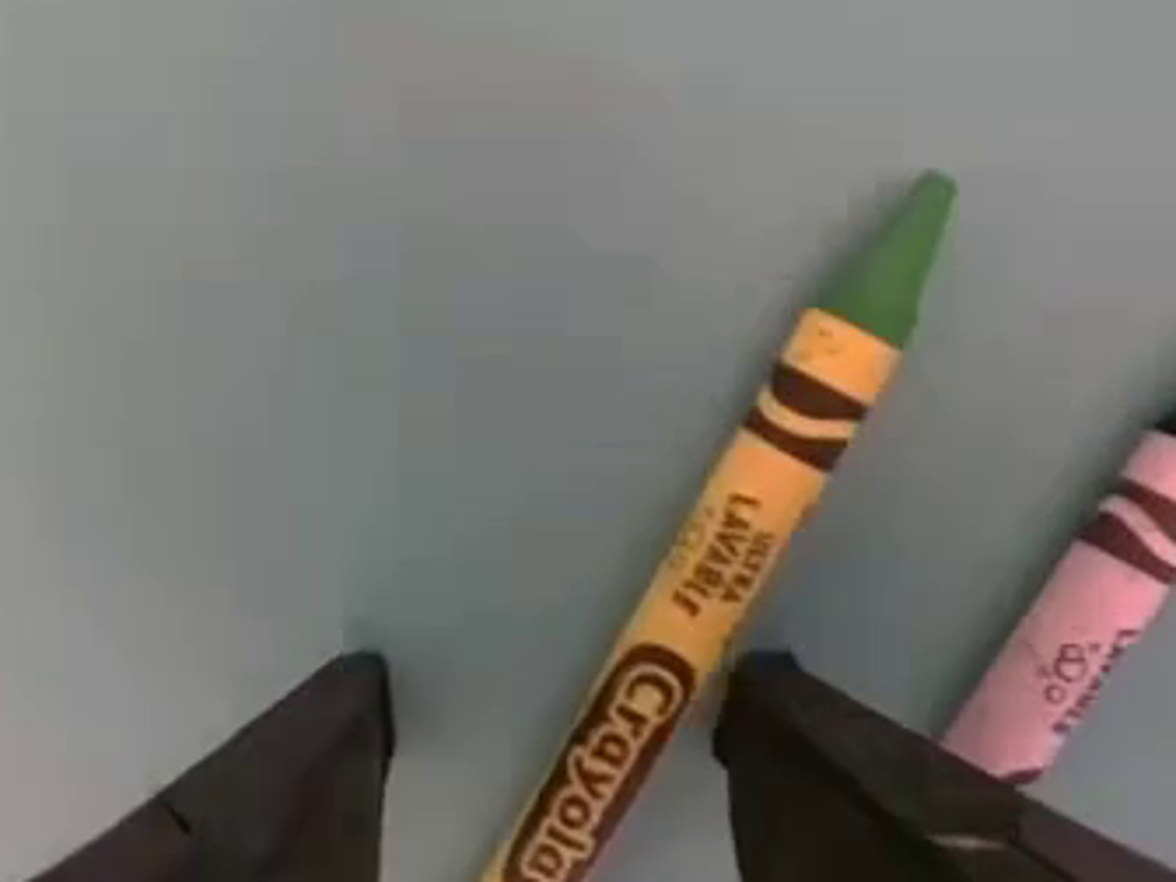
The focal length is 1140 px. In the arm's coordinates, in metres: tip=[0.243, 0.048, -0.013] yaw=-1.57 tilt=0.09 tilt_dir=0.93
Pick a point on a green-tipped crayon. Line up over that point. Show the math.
Green-tipped crayon: pixel (684, 631)
Spot straight below the gripper: (560, 702)
Gap right in the picture ≈ 0.010 m
Gap up in the picture ≈ 0.011 m
Picture right, in the arm's axes = (cos(yaw), sin(yaw)) = (cos(-1.57), sin(-1.57)) = (0.001, -1.000)
Picture up, in the arm's axes = (-sin(yaw), cos(yaw)) = (1.000, 0.001)
Move = gap right * picture right + gap up * picture up = 0.010 * (0.001, -1.000) + 0.011 * (1.000, 0.001) = (0.011, -0.010) m
New position = tip + move = (0.243, 0.048) + (0.011, -0.010) = (0.254, 0.038) m
Length of the move = sqrt(0.011^2 + (-0.010)^2) = 0.015 m
Lined up before moving (within 0.02 m)? 0.015 < 0.02, so yes
